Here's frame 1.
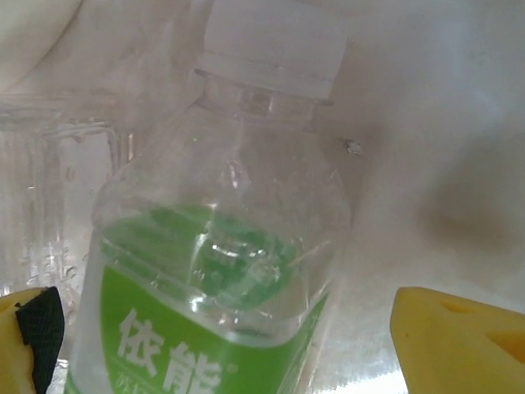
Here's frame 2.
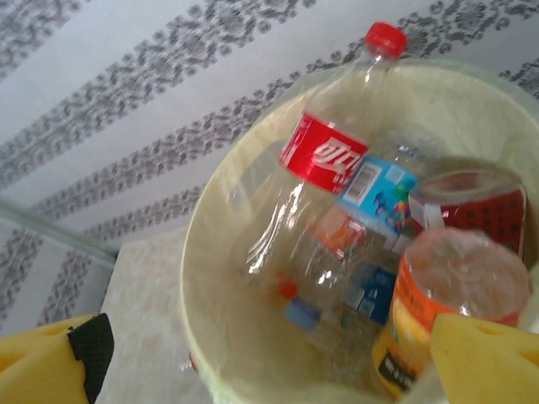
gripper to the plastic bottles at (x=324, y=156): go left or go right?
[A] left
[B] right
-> [B]
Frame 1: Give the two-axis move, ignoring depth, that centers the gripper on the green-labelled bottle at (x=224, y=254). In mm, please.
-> left by 1 mm and up by 18 mm
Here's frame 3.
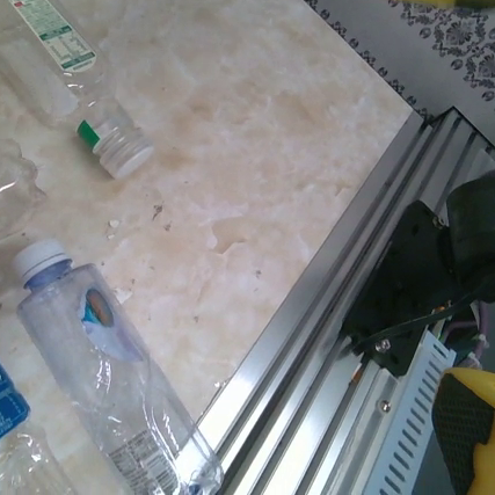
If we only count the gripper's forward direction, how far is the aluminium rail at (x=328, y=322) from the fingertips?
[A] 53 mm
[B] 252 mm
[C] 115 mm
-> [B]
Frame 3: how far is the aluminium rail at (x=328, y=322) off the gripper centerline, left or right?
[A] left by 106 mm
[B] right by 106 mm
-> [B]
